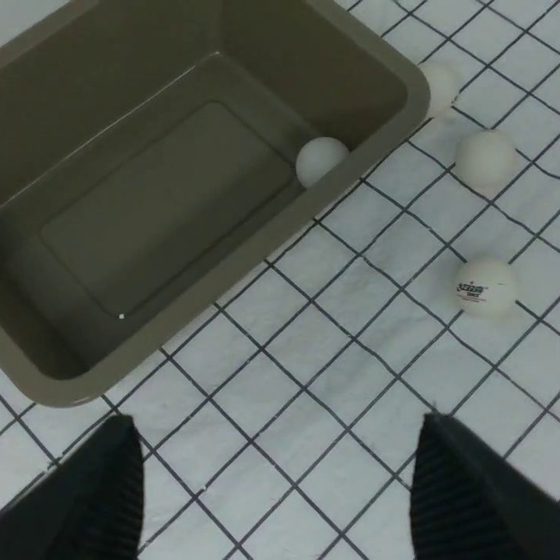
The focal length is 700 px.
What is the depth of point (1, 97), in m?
0.467
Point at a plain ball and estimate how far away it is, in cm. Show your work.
Location: (324, 152)
Edges: (297, 175), (338, 140)
Apparent size = √((338 − 297)² + (175 − 140)²) = 54 px
Real size ≈ 3.8 cm
Depth = focal length × real size ÷ apparent size = 700 × 3.8 ÷ 54 = 49.3 cm
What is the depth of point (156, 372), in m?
0.467
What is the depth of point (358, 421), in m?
0.445
